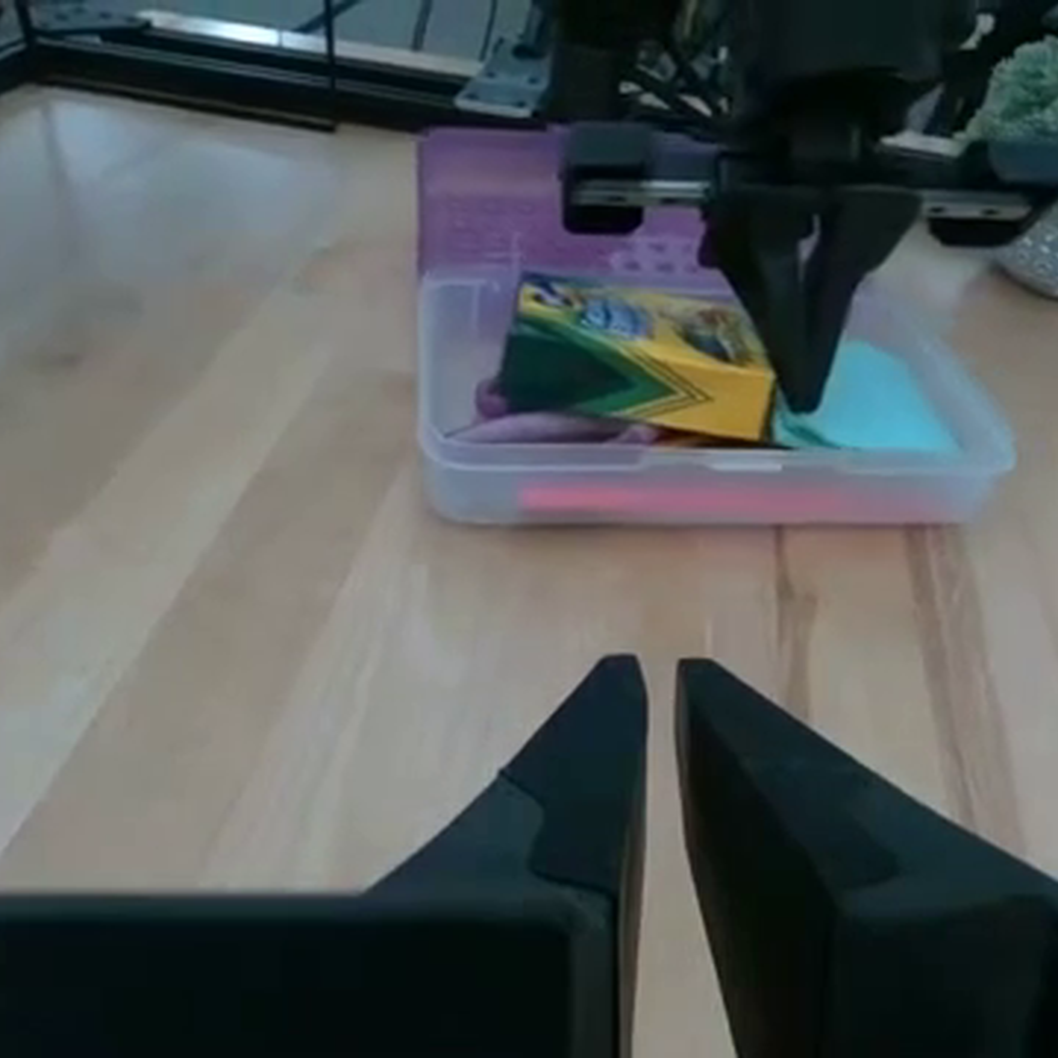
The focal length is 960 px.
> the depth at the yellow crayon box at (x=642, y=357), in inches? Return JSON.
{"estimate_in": 13.5}
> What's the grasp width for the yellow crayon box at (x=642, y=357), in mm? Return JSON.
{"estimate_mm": 96}
